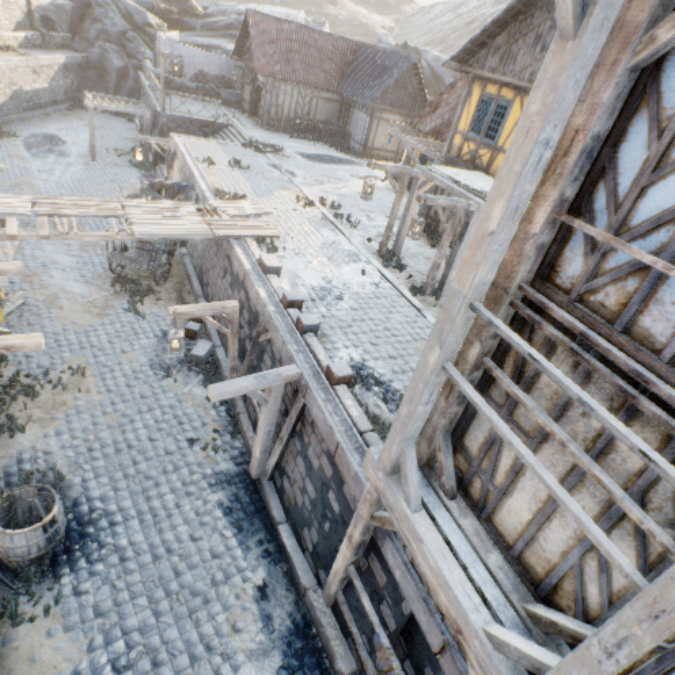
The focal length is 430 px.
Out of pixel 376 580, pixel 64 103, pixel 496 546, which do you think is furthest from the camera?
pixel 64 103

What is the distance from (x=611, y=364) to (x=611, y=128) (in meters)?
2.19

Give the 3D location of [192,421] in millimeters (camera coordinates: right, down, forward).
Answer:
(-3722, 2125, 11424)

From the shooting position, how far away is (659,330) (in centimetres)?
364

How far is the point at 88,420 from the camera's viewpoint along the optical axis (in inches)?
424

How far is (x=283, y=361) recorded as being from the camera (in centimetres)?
1004

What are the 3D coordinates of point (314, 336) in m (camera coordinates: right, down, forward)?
(-0.50, -0.06, 9.68)

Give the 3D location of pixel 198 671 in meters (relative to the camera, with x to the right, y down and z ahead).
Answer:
(-2.15, 5.18, 7.12)

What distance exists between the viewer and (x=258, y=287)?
11.0 meters

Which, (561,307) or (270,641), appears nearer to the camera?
(561,307)

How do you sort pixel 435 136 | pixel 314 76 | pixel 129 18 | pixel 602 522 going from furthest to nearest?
1. pixel 129 18
2. pixel 314 76
3. pixel 435 136
4. pixel 602 522

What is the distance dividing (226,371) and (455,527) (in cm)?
862

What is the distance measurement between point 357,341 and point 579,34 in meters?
7.61

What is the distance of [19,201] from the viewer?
11.4 meters

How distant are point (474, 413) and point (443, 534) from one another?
1533mm

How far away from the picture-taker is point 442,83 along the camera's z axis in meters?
40.2

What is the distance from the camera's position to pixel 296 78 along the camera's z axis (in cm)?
2641

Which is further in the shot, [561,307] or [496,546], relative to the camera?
[496,546]

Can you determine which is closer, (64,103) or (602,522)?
(602,522)

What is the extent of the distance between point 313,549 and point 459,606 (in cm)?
428

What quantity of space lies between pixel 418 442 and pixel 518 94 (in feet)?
42.1

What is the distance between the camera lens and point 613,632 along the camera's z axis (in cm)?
327

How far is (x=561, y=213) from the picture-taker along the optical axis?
4.04m
